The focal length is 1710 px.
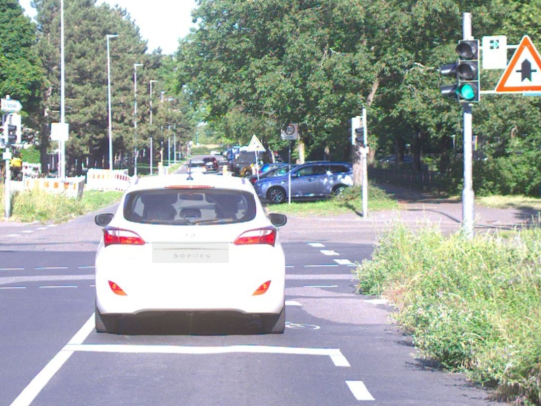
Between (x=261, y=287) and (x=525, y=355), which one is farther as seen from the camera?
(x=261, y=287)

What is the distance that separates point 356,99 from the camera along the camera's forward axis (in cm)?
5709

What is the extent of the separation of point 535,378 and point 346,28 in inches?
1786

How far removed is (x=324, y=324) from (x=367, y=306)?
1877 millimetres

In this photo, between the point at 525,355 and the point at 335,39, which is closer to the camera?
the point at 525,355

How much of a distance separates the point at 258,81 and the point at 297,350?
43.5 metres

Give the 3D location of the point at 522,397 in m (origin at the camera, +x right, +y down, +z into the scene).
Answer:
(1.67, 1.28, 11.38)

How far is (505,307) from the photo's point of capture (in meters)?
13.4

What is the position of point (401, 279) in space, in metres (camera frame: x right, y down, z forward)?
(1.56, 0.91, 20.51)

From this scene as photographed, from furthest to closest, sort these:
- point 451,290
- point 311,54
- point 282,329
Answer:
point 311,54
point 451,290
point 282,329

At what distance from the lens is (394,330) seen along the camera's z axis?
1676cm

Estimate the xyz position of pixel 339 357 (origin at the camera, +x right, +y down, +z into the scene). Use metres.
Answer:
(0.58, 1.29, 14.45)

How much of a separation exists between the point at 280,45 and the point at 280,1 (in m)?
2.76

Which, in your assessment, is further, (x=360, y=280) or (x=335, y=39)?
(x=335, y=39)

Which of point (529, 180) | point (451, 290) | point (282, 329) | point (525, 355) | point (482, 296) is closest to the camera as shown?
point (525, 355)

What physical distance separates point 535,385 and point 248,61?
1940 inches

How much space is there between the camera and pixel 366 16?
180ft

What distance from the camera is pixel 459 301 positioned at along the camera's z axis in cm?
1453

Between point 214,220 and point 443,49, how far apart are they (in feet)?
147

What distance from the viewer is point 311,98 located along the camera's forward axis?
58604 mm

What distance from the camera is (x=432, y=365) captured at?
45.1 feet

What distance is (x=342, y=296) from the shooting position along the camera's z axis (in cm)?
2074

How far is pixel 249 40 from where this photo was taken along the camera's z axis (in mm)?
57163
